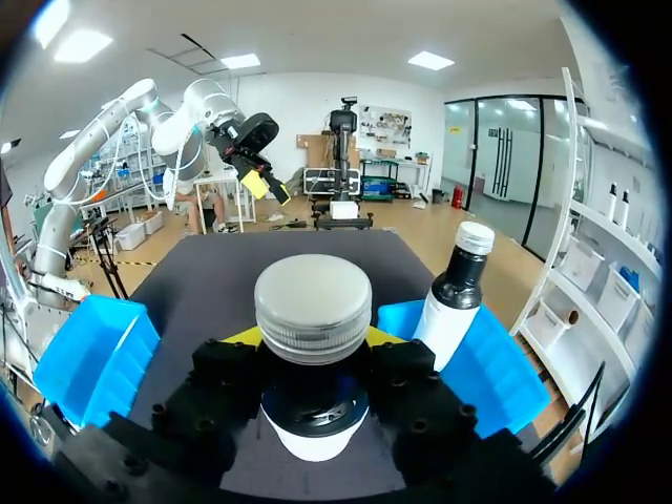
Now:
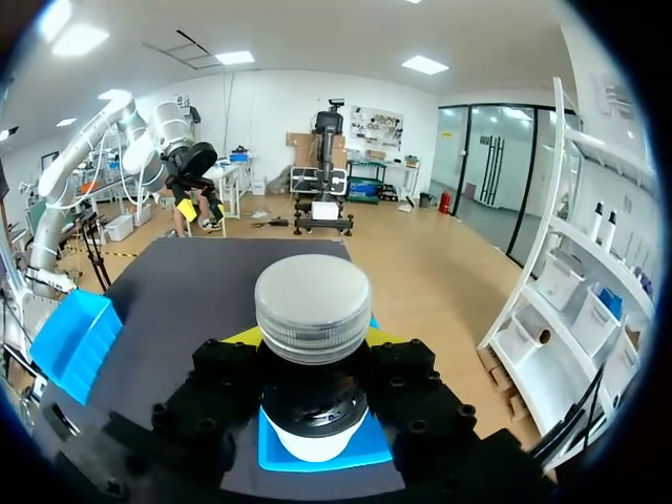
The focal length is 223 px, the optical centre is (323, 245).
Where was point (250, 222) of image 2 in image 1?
[267, 225]
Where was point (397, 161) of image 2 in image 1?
[408, 158]
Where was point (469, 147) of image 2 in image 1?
[478, 141]
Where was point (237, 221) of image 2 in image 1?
[254, 224]
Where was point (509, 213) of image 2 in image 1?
[520, 205]
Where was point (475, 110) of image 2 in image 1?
[481, 104]
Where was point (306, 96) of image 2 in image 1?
[314, 97]
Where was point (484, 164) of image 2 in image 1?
[494, 156]
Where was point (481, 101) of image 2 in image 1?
[487, 94]
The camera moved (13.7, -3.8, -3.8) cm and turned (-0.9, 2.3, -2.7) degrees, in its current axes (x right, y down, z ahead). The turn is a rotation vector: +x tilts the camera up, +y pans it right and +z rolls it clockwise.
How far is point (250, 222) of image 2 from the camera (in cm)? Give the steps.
In image 1: (267, 225)
Lens distortion: small
With the camera's turn undone = (267, 225) rotated by (0.9, -2.3, 2.7) degrees = (258, 218)
Parallax in x = 258 - 250 = 8 px, too small to triangulate
Estimated depth: about 285.5 cm
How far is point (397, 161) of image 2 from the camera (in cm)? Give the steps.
In image 1: (408, 158)
Lens distortion: too large to triangulate
Estimated depth: about 428.9 cm
